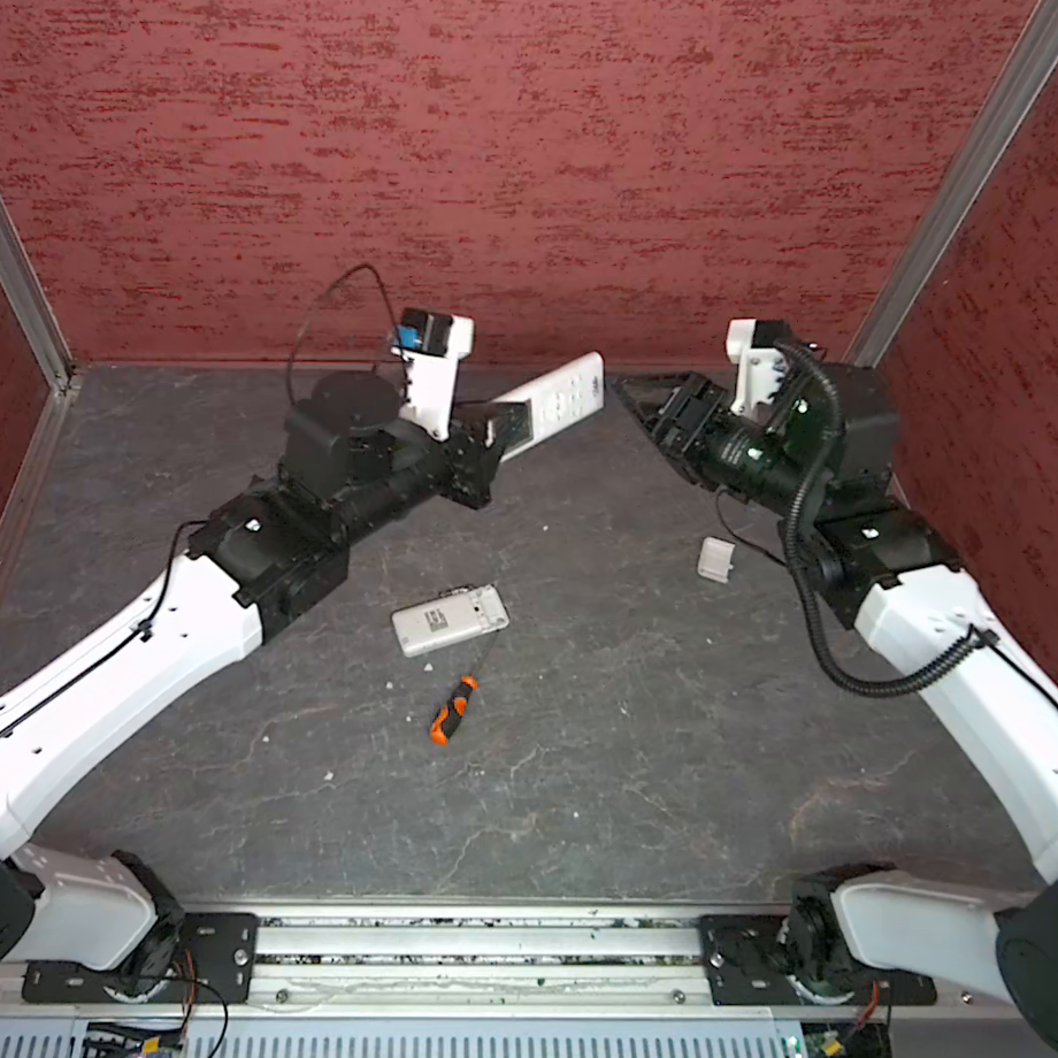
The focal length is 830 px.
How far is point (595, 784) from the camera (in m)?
0.859
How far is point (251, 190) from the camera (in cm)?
103.8
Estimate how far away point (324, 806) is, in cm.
84.1
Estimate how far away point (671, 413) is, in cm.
67.0
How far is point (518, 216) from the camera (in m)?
1.064
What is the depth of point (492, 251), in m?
1.104
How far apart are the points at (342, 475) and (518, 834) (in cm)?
49.5
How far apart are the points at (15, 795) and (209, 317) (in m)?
0.877
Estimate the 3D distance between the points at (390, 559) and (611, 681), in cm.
29.6
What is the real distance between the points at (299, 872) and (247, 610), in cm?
43.6
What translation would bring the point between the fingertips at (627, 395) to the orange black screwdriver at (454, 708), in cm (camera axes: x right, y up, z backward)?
-15.1, -32.6, -13.1
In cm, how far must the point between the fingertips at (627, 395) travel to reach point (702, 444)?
10.3
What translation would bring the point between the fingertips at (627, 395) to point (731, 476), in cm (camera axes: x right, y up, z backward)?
5.9, -7.1, 9.6
